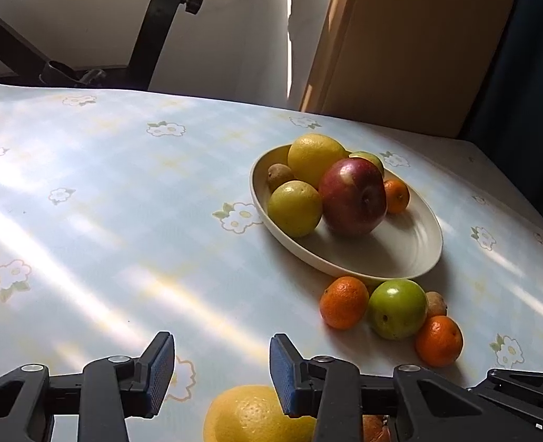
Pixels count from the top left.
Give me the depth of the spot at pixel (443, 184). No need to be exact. roughly 20in
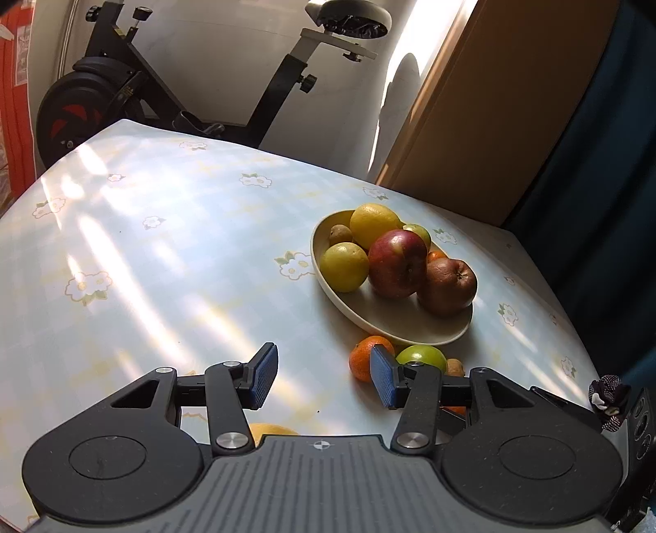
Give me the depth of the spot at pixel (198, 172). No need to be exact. roughly 15in
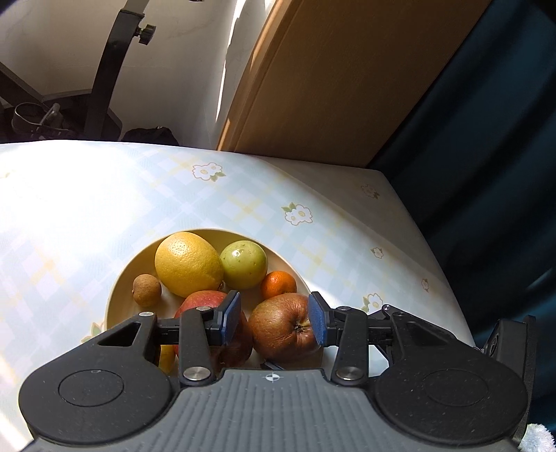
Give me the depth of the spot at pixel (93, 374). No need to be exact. roughly 2in
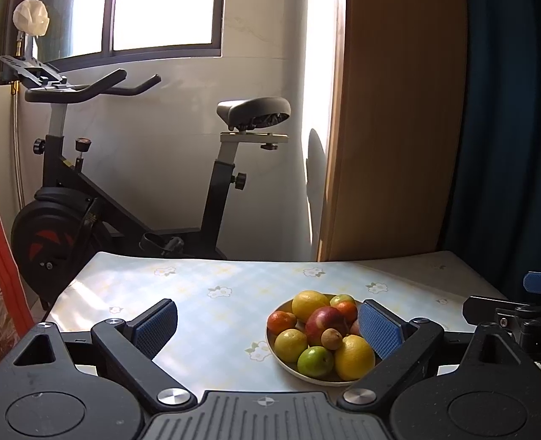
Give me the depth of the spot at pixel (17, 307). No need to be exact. roughly 26in
